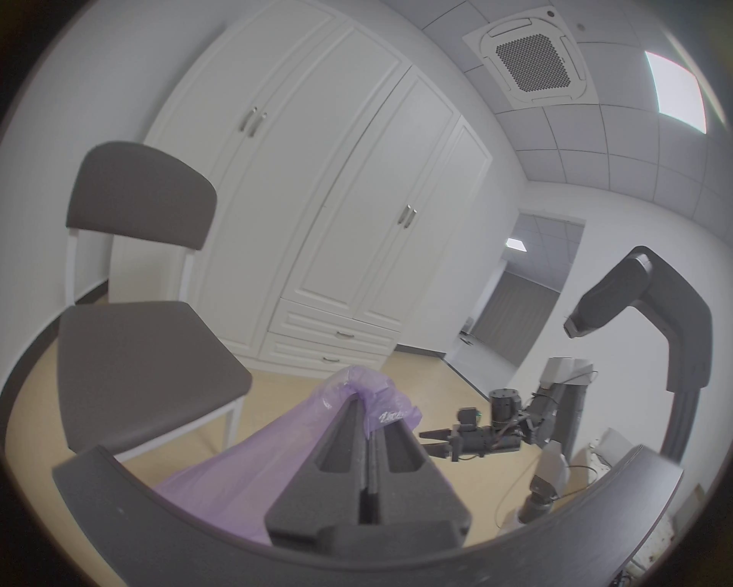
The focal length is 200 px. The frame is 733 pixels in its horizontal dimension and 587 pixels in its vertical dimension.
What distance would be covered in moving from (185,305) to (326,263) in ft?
1.890

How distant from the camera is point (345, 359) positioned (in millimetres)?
1153

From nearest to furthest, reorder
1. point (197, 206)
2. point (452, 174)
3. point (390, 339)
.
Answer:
point (197, 206), point (452, 174), point (390, 339)

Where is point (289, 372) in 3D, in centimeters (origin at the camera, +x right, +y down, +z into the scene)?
(-43.3, 43.7, 103.2)

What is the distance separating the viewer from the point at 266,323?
2.824 feet

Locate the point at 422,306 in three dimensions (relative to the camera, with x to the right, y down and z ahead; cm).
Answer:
(59.4, 12.9, 205.1)

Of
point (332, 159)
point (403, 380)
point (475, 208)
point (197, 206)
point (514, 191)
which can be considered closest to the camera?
point (197, 206)

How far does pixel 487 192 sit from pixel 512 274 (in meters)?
5.395

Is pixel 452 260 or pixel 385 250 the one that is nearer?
pixel 385 250

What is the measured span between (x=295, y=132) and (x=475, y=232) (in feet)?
6.684

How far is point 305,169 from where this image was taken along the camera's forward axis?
2.233 feet

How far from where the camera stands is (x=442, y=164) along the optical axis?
91.4 cm

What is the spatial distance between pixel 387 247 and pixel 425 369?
161.4cm

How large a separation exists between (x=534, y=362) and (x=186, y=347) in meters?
2.660

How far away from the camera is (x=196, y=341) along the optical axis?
0.368 metres

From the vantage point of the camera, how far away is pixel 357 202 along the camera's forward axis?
826mm

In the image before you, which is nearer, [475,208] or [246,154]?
[246,154]

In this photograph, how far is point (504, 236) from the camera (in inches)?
89.19

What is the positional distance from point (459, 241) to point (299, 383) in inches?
75.94

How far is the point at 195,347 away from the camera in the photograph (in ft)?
1.156

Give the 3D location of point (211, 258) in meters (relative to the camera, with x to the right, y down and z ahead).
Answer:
(-0.612, -0.143, 0.653)

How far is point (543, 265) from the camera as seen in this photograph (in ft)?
13.464

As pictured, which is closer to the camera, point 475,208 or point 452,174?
point 452,174
